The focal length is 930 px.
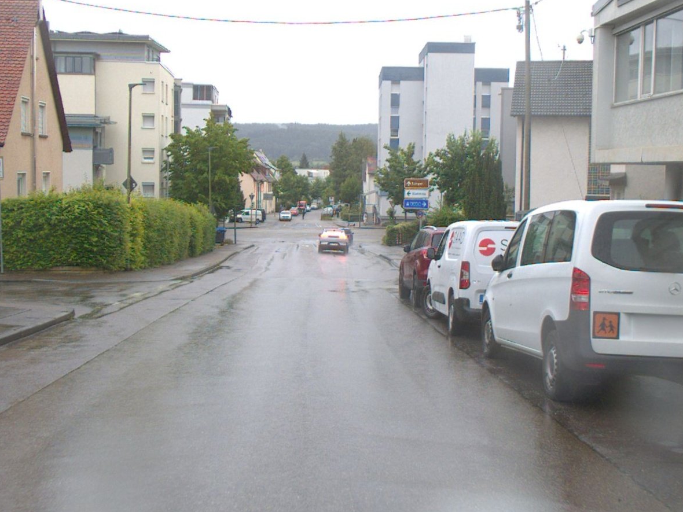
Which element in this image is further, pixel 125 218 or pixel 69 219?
pixel 125 218

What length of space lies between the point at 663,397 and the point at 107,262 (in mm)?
23787

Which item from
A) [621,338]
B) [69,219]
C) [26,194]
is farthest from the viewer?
[26,194]

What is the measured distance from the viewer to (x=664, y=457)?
326 inches

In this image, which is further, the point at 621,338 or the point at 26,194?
the point at 26,194

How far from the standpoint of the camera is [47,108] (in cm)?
3669

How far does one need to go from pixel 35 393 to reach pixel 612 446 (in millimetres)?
5470

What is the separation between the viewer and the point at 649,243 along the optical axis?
8.59m

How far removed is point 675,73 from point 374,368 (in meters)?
14.7

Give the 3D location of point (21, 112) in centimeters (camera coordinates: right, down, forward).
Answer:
(-1142, -488, 3308)

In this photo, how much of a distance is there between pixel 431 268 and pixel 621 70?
10926mm

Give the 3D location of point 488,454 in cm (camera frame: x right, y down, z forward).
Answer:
(223, 286, 1424)

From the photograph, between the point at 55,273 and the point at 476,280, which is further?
the point at 55,273

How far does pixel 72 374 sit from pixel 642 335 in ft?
19.7

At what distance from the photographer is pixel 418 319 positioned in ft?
47.4

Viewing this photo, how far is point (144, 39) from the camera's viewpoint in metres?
75.8

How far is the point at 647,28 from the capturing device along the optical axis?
23.3 meters

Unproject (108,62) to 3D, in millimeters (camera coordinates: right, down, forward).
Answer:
(-19071, -15074, 75866)

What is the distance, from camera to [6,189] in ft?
104

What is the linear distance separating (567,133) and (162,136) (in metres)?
40.4

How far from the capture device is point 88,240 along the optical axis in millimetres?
28955

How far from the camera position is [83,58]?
74157 millimetres

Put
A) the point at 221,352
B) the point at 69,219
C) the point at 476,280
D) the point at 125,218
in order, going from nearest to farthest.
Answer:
1. the point at 221,352
2. the point at 476,280
3. the point at 69,219
4. the point at 125,218
